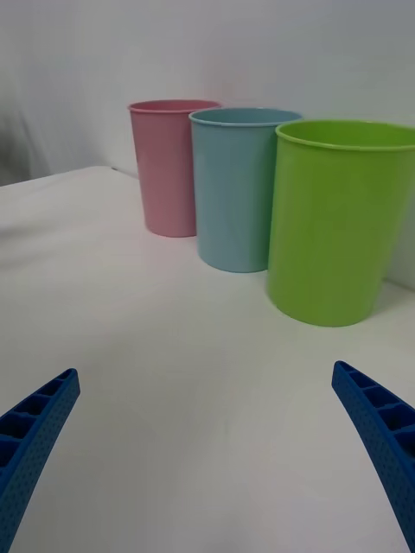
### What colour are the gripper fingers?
Blue

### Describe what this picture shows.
Three bins, one pink, one light blue and one green, stand in a row on a white surface near a pale wall, with two blue gripper fingers in the foreground.

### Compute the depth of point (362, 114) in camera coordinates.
45.6 centimetres

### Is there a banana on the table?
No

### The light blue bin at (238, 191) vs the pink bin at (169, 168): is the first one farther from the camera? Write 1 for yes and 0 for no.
0

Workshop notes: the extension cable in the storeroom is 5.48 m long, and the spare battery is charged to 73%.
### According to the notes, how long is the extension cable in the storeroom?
5.48 m

